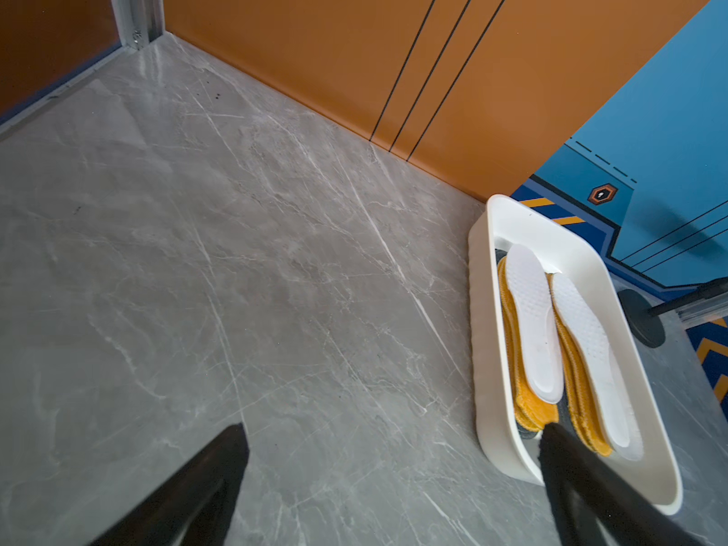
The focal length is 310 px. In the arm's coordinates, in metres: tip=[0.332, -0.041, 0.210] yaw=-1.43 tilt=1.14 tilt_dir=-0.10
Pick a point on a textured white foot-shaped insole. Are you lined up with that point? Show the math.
Textured white foot-shaped insole: pixel (525, 274)
Spot straight below the gripper: (280, 478)
Gap right in the image ≈ 0.278 m
Gap up in the image ≈ 0.231 m
Image right, in the arm's axes = (cos(yaw), sin(yaw)) = (cos(-1.43), sin(-1.43)) = (0.140, -0.990)
Image up, in the arm's axes = (-sin(yaw), cos(yaw)) = (0.990, 0.140)
Move = gap right × image right + gap up × image up = 0.278 × (0.140, -0.990) + 0.231 × (0.990, 0.140) = (0.268, -0.243) m
New position = tip + move = (0.332, -0.041) + (0.268, -0.243) = (0.600, -0.284) m
Distance to move = √(0.268² + (-0.243)²) = 0.362 m
Lined up (within 0.02 m)? 0.362 ≥ 0.02, so no
